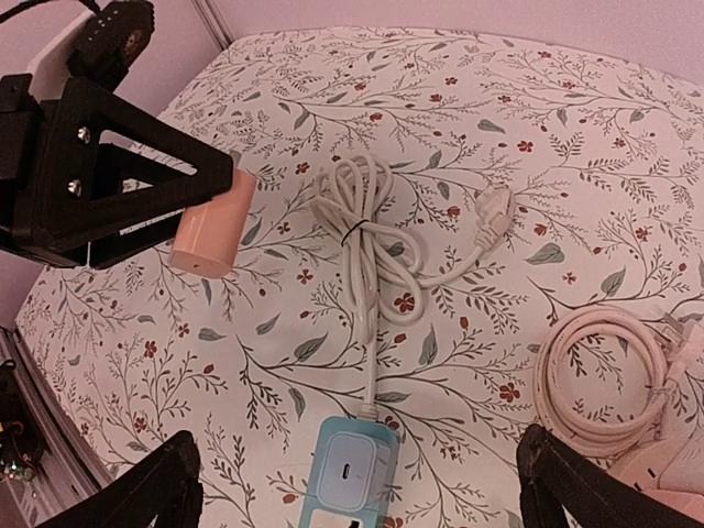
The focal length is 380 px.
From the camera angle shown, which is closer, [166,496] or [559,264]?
[166,496]

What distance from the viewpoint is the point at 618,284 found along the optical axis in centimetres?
24.5

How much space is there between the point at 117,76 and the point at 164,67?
585 mm

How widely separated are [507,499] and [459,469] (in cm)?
4.1

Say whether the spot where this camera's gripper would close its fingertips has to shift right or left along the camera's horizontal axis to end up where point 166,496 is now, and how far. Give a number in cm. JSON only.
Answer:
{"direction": "left", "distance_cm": 4.8}

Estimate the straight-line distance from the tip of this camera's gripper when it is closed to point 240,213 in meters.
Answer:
0.110

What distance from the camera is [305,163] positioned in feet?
1.324

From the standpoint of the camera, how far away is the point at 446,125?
1.235 ft

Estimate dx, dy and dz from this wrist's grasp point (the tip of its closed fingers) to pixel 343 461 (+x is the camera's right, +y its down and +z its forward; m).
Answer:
(-0.006, 0.051, 0.083)

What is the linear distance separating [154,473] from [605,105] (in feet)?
1.595

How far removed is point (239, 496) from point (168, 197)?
23.4 cm

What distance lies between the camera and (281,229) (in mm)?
364

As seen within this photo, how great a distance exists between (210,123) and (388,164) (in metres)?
0.310

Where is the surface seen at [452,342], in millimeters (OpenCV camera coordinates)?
(72, 59, 265)

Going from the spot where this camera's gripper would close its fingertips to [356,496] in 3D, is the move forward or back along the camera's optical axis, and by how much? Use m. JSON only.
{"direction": "forward", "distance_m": 0.071}

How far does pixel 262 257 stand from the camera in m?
0.352

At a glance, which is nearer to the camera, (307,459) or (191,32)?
(307,459)

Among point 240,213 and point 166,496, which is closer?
point 166,496

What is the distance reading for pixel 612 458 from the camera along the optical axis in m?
0.189

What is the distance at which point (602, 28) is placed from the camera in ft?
1.154

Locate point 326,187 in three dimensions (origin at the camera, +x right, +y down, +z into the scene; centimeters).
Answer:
(-2.8, -7.4, 37.1)

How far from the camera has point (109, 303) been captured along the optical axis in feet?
1.263

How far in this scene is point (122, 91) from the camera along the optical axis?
55.8 centimetres

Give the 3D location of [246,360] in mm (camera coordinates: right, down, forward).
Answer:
(-90, 83, 302)

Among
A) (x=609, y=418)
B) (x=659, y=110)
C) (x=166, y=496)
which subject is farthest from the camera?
(x=659, y=110)

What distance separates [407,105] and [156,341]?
378 millimetres

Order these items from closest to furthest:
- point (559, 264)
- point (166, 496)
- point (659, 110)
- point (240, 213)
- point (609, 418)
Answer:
point (166, 496), point (240, 213), point (609, 418), point (559, 264), point (659, 110)
